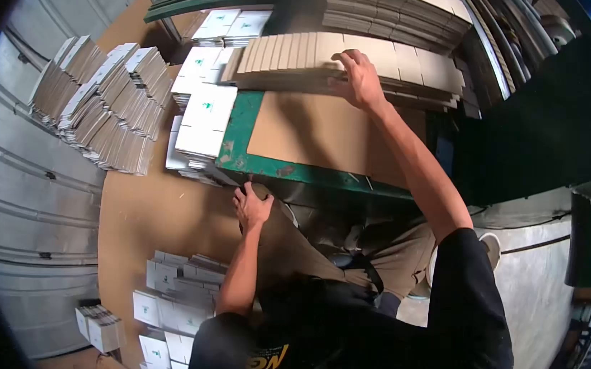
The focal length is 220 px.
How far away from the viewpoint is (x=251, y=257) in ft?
1.627

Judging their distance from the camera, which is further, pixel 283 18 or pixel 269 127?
pixel 283 18

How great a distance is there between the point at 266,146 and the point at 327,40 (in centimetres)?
33.8

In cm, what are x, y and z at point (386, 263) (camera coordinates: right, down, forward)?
(27.0, 24.2, 59.5)

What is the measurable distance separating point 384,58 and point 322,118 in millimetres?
248

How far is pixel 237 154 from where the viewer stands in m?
0.589

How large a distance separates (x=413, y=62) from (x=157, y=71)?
1.520m

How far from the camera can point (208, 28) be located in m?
0.710

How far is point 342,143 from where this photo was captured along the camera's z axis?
1.887 feet

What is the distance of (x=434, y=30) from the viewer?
0.449 metres

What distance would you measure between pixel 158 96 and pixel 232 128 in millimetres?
1004

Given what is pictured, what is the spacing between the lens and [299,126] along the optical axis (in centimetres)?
59.7

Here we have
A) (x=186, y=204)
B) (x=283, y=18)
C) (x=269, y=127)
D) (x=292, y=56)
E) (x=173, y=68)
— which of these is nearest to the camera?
(x=292, y=56)

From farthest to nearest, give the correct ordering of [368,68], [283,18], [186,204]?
[186,204] > [283,18] > [368,68]

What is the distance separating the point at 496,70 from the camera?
15.73 inches

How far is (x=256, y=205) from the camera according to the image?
0.630 m

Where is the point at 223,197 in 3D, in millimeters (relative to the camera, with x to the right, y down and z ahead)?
(-384, 70, 1128)

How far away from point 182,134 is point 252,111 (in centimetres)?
22.5

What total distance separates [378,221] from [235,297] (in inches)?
37.21

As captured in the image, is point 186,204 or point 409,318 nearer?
point 409,318

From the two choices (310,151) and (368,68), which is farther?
(310,151)

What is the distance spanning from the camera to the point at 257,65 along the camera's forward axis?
1.680 feet

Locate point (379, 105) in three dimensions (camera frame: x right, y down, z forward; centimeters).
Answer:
(15.7, -14.7, 37.1)
